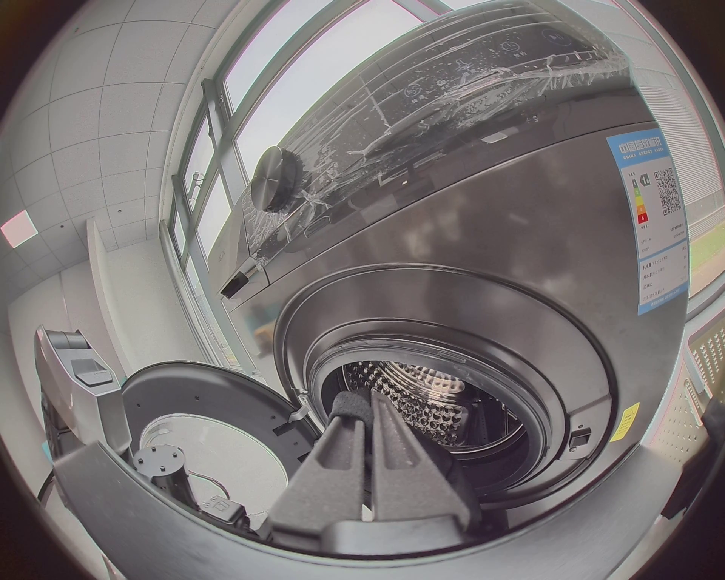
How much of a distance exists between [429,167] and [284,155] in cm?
12.0

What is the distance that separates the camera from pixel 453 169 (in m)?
0.093

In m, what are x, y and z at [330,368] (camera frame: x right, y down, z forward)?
(-0.039, 0.094, 0.223)

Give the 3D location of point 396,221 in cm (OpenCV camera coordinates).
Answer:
(2.1, -4.4, 12.1)

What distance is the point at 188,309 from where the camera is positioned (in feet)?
7.601

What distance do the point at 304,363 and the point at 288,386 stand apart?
0.102 m

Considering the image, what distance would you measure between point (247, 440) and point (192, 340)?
3.152 metres

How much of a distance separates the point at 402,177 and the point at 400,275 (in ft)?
0.213

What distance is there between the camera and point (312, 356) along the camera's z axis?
241mm

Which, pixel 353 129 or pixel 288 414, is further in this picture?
pixel 288 414

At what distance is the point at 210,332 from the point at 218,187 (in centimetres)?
222.9

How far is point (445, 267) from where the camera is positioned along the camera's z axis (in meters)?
0.119

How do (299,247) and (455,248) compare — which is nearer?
(455,248)

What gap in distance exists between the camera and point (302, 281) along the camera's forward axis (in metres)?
0.186

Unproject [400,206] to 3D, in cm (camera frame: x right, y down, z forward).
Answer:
(2.3, -5.2, 11.6)

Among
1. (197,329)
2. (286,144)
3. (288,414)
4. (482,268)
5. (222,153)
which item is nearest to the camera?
(482,268)

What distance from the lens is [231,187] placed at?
42.52 inches

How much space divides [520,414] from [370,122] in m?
0.252

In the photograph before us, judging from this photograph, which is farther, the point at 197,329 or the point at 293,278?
the point at 197,329

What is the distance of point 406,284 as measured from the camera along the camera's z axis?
0.458 feet

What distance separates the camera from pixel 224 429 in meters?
0.237

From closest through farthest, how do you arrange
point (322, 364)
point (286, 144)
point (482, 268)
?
point (482, 268) < point (286, 144) < point (322, 364)

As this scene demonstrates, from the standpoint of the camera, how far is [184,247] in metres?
2.164
